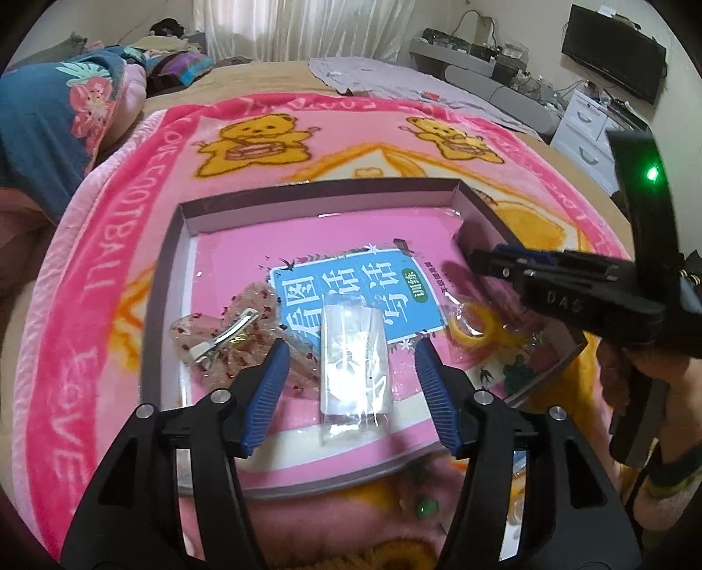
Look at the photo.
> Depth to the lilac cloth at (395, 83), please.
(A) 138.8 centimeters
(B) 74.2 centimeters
(B)
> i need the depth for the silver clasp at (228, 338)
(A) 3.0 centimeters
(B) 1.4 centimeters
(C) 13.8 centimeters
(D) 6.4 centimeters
(C)
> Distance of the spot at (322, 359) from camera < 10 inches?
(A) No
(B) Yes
(B)
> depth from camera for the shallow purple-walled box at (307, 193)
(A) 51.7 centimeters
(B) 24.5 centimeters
(B)
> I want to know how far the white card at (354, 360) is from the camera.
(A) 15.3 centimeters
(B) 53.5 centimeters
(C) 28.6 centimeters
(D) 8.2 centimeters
(A)
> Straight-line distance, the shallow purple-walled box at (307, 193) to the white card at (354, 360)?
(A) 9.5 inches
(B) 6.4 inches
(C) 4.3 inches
(B)
